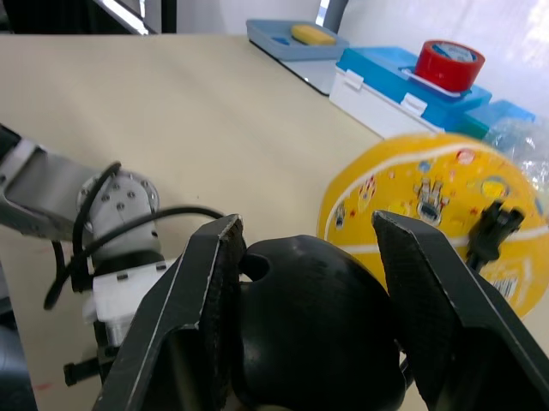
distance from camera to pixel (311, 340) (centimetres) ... 7
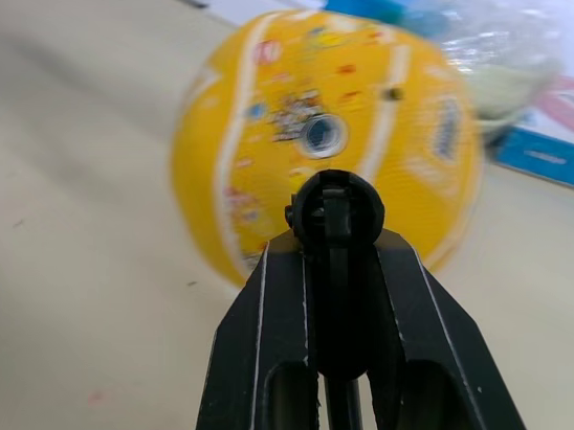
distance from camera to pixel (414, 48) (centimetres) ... 18
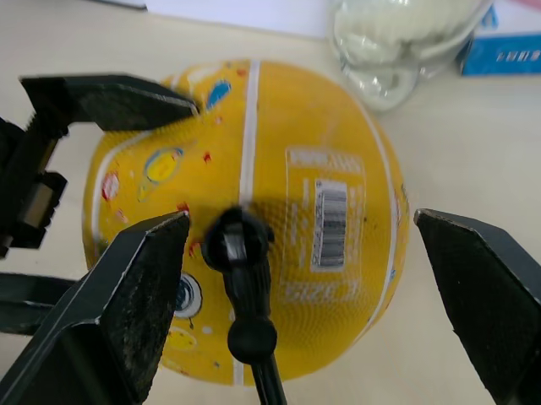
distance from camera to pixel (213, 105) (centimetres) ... 14
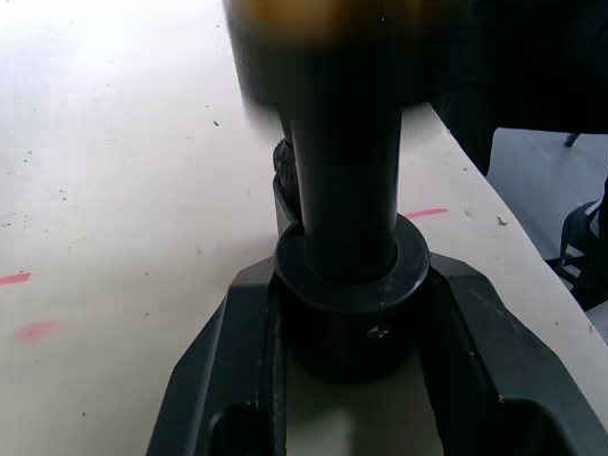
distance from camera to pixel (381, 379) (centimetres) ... 9
